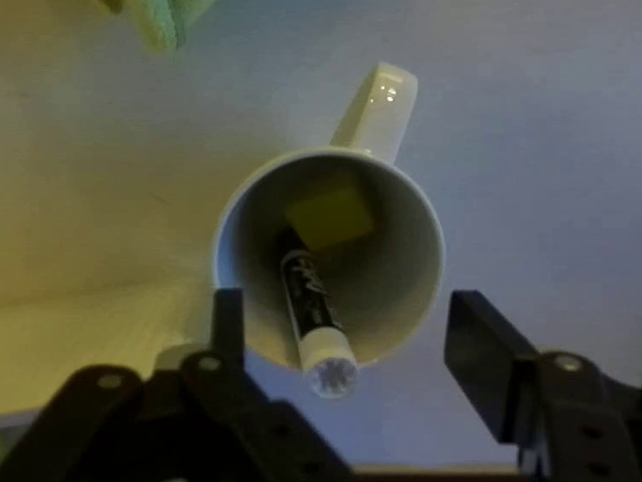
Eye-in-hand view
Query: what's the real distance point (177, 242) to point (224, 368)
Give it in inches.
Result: 8.5 inches
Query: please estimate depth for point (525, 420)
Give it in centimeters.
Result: 13.2 centimeters
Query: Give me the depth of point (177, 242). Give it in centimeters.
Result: 32.9 centimeters
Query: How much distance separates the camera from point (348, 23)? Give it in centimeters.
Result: 30.9 centimeters
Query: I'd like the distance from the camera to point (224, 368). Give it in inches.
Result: 4.8 inches
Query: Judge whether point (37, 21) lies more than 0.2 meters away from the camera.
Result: yep
